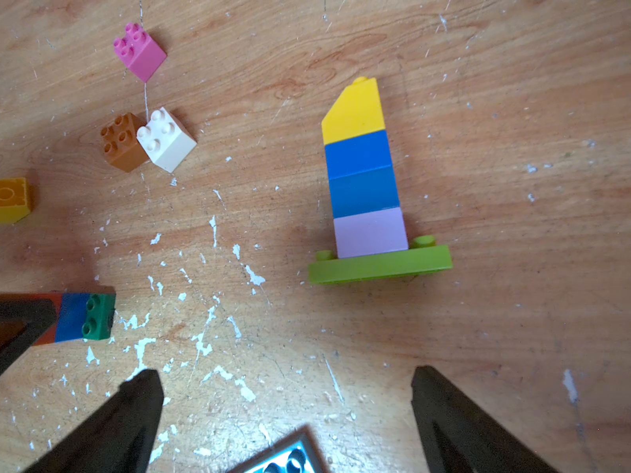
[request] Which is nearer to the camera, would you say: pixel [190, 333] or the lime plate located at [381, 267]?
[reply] the lime plate located at [381, 267]
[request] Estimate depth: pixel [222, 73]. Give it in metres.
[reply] 0.210 m
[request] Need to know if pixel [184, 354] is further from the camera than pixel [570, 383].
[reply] yes
